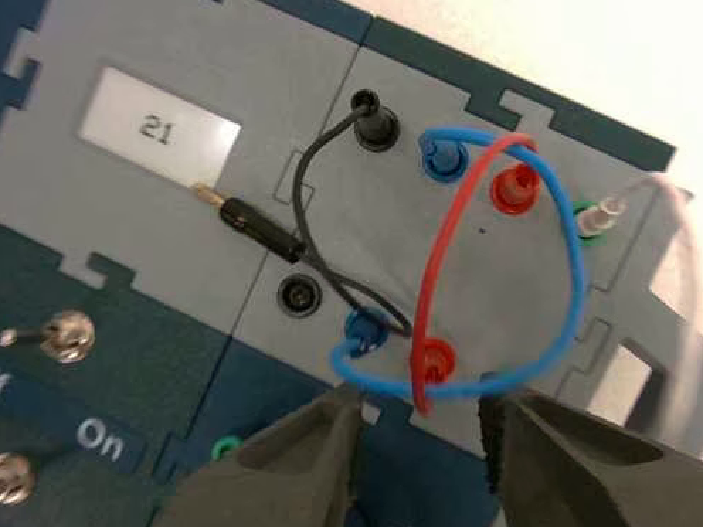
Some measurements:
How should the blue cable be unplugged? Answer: Grip it by the plug and pull it straight out rather than tugging on the wire.
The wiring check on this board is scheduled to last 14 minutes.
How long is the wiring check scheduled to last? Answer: The wiring check is scheduled to last 14 minutes.
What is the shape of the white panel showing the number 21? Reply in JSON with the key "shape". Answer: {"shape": "rectangular"}
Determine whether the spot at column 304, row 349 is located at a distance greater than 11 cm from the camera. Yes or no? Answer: Yes
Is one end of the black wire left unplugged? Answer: Yes, one end is loose.
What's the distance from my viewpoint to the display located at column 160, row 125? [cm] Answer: Approximately 19.9 cm
